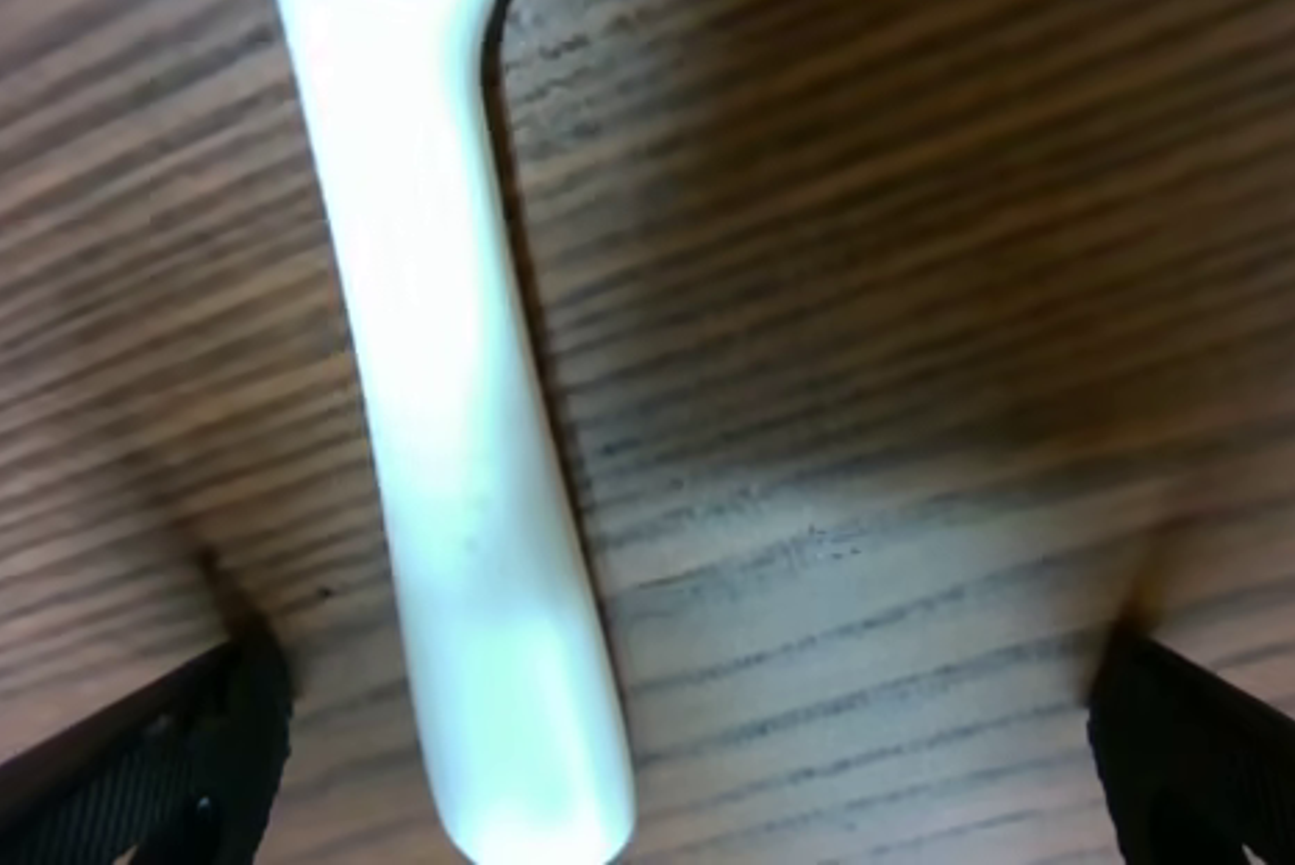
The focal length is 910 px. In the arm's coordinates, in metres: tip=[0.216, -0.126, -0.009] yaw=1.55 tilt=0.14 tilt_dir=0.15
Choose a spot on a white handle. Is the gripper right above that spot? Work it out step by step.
White handle: at (462, 477)
Spot straight below the gripper: (673, 678)
Gap right in the picture ≈ -0.019 m
Gap up in the picture ≈ 0.030 m
Picture right, in the arm's axes = (cos(yaw), sin(yaw)) = (cos(1.55), sin(1.55)) = (0.021, 1.000)
Picture up, in the arm's axes = (-sin(yaw), cos(yaw)) = (-1.000, 0.021)
Move = gap right · picture right + gap up · picture up = -0.019 · (0.021, 1.000) + 0.030 · (-1.000, 0.021) = (-0.030, -0.018) m
Target = tip + move = (0.216, -0.126) + (-0.030, -0.018) = (0.186, -0.144) m
Distance to move = √((-0.030)² + (-0.018)²) = 0.035 m
Lined up (within 0.02 m)? 0.035 ≥ 0.02, so no
